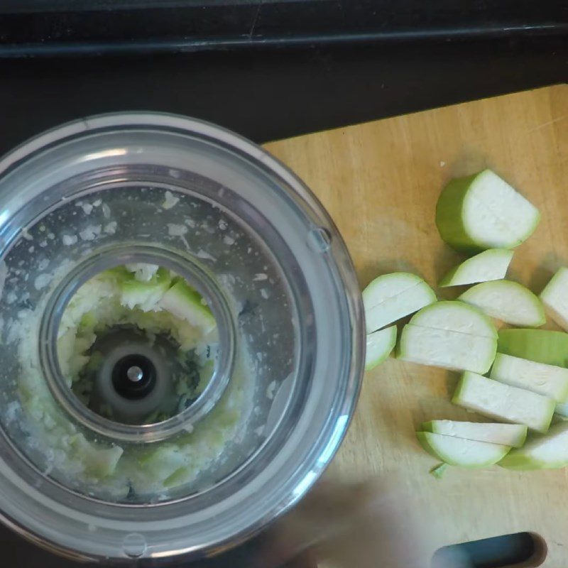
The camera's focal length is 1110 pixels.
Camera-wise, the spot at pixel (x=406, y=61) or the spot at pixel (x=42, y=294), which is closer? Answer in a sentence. Of the spot at pixel (x=406, y=61) and the spot at pixel (x=42, y=294), the one in front from the camera's view is the spot at pixel (x=42, y=294).
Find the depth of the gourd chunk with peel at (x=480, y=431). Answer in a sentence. Seen from the camera, the gourd chunk with peel at (x=480, y=431) lies at a depth of 66.6 centimeters.
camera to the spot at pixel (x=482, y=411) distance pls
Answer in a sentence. The spot at pixel (x=482, y=411) has a depth from the camera of 67.5 centimeters.
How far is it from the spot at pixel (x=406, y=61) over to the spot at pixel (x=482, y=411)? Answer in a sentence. The straight-line distance between the spot at pixel (x=406, y=61) and the spot at pixel (x=482, y=411) is 22.7 centimeters.
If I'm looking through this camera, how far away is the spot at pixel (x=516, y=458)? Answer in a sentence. The spot at pixel (x=516, y=458) sits 66.3 centimeters from the camera.
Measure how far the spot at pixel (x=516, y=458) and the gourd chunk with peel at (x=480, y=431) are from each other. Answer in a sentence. The 3D distance between the spot at pixel (x=516, y=458) and the gourd chunk with peel at (x=480, y=431) comes to 2.6 centimeters.
